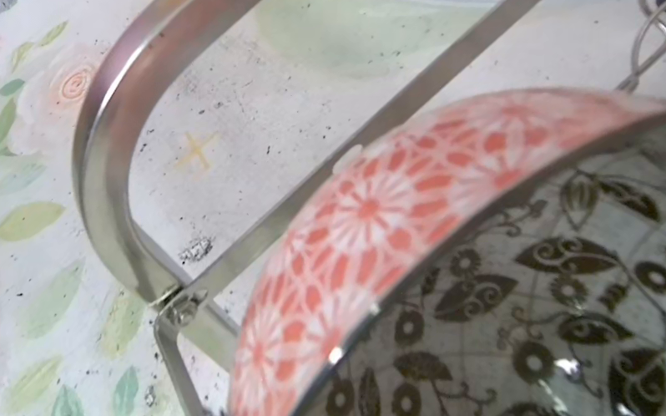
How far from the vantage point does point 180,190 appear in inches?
11.74

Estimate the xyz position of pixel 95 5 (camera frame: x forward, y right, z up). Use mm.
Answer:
(417, -194, 153)

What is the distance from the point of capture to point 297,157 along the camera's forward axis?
282 millimetres

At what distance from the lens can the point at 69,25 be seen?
0.417 metres

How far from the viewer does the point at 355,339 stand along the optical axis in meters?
0.068

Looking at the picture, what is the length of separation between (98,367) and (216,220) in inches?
3.36

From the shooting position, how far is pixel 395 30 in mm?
299

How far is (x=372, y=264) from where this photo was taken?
2.82 inches

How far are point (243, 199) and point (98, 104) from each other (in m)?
0.166

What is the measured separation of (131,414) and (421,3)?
0.778ft

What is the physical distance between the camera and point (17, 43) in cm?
43.3

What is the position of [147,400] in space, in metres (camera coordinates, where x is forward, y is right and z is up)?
(0.250, -0.084, -0.078)

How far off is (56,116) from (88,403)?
7.77 inches

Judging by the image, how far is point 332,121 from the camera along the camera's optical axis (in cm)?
28.5

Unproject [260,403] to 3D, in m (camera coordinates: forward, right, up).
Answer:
(0.078, -0.010, -0.024)

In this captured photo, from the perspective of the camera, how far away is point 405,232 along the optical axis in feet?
0.237
